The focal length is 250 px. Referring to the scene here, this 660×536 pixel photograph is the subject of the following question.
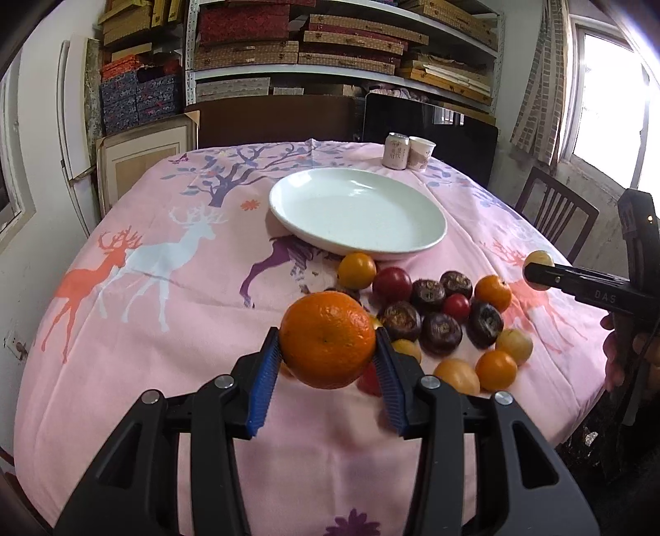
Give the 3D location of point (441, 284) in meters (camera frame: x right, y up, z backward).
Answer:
(0.122, -0.014, -0.249)

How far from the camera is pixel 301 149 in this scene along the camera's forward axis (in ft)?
2.099

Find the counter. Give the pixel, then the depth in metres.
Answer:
[164, 330], 0.188 metres

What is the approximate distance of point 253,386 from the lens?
7.5 cm

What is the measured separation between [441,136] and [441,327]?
56.76 inches

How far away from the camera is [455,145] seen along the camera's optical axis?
1267 mm

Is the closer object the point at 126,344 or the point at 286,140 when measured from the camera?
the point at 126,344

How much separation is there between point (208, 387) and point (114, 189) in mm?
1521

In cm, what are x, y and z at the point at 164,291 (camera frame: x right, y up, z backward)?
(-16.7, -2.0, -22.5)

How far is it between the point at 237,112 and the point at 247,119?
6.6 centimetres

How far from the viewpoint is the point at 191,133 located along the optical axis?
997mm

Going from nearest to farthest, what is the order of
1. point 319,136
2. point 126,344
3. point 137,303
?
1. point 126,344
2. point 137,303
3. point 319,136

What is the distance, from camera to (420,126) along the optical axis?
117.8 cm

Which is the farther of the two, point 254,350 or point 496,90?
point 496,90

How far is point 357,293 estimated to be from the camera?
256 millimetres

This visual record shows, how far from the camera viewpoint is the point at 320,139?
4.008ft

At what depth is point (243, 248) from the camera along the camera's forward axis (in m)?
0.295

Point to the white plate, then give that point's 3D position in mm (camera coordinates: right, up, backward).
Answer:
(433, 224), at (155, 67, -340)

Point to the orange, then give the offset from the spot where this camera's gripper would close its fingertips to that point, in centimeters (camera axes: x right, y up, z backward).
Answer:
(327,338), offset (0.1, 0.8, 3.2)

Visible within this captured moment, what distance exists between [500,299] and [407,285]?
0.111 m
